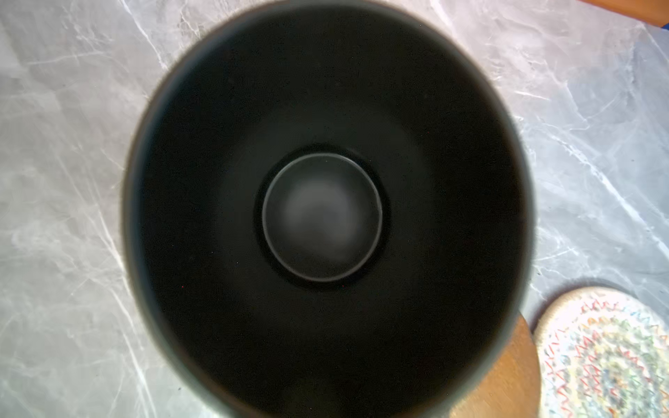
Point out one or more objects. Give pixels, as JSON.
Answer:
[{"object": "black mug", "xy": [326, 217]}]

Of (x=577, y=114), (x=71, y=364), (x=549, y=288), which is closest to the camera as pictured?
(x=71, y=364)

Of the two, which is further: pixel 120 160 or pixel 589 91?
pixel 589 91

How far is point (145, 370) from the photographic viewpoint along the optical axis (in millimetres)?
132

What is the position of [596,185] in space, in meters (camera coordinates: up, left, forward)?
(0.013, -0.197, 0.171)

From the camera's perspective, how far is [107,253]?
14.1 cm

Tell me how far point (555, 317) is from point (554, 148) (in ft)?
0.36

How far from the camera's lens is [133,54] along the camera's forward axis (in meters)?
0.16

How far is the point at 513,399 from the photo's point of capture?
0.438 feet

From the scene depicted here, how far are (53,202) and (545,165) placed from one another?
329mm

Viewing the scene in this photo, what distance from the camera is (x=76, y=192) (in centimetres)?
14.5

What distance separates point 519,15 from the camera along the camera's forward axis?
7.52 inches

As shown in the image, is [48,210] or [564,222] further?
[564,222]

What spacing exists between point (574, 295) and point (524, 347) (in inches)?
1.97

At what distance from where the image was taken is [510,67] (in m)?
0.18

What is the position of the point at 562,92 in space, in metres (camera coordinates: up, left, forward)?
(0.081, -0.184, 0.182)

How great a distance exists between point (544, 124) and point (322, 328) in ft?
0.69

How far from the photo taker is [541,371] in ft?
0.46
